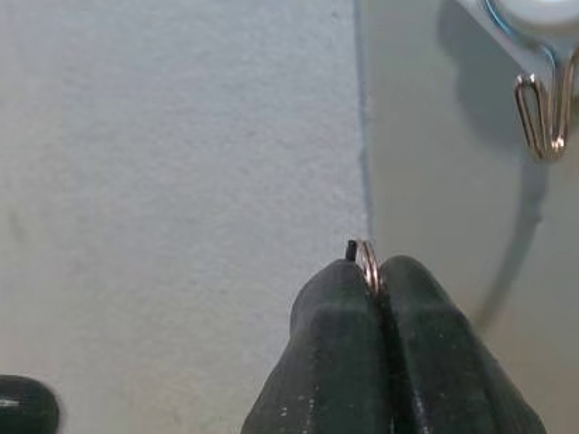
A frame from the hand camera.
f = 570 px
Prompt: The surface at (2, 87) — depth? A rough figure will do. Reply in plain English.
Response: From where the picture was taken, the surface at (2, 87) is about 0.30 meters away.

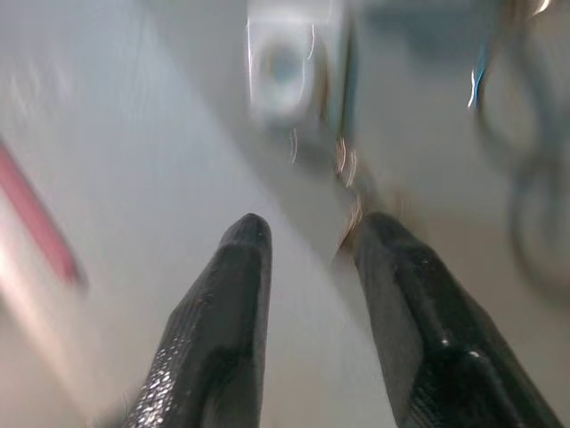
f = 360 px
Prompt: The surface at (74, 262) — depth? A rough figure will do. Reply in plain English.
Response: From where the picture was taken, the surface at (74, 262) is about 0.46 meters away.

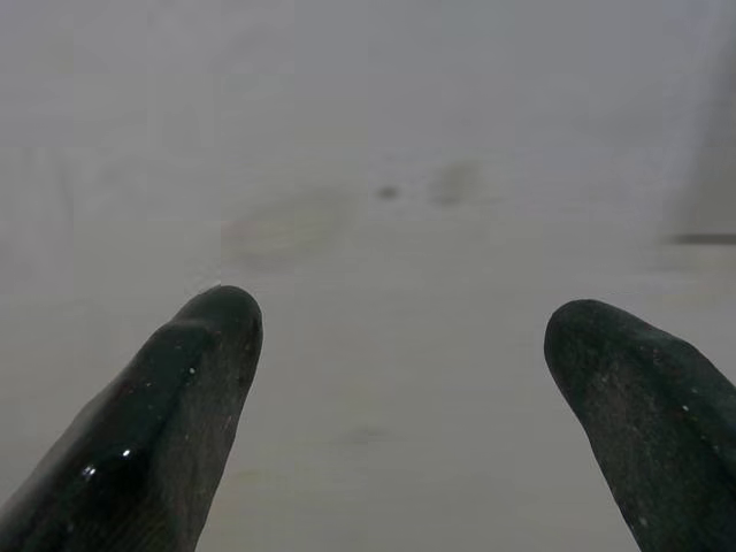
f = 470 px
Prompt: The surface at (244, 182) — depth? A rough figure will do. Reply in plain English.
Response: From where the picture was taken, the surface at (244, 182) is about 0.30 meters away.

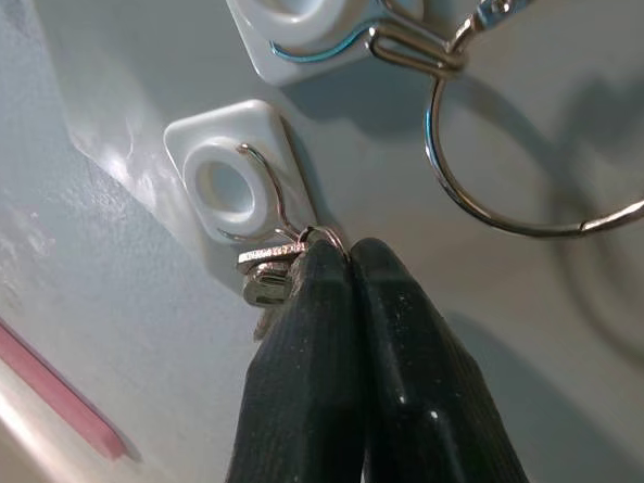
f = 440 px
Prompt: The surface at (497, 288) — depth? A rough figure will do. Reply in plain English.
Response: From where the picture was taken, the surface at (497, 288) is about 0.10 meters away.

